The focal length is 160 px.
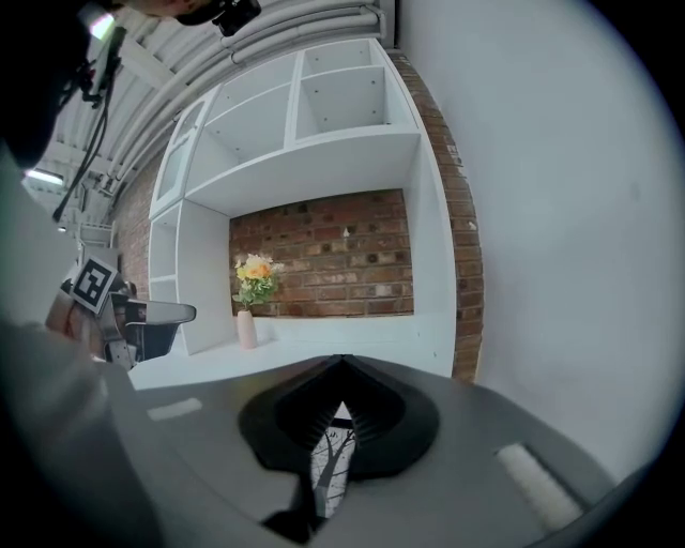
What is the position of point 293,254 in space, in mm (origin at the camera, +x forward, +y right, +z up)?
(628, -199, 80)

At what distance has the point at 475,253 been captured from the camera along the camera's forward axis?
52.2 cm

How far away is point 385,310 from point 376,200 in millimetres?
419

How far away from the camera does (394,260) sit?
1.875 feet

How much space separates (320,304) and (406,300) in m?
0.323

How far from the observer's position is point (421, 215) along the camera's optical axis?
13.93 inches

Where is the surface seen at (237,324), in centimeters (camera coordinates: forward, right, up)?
(58.1, -44.0, -21.1)

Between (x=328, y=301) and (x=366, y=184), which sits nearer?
(x=366, y=184)

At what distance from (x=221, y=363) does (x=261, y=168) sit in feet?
1.723

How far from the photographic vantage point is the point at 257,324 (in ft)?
1.830

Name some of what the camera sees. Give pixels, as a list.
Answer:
- point (343,365)

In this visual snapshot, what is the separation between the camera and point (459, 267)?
53.4 cm

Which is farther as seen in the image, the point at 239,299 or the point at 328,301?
the point at 328,301

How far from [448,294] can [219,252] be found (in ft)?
2.388

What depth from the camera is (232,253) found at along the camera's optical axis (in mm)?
676

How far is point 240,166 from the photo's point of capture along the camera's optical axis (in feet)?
1.046

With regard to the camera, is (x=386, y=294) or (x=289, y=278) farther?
(x=289, y=278)

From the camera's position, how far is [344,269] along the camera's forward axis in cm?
59.9
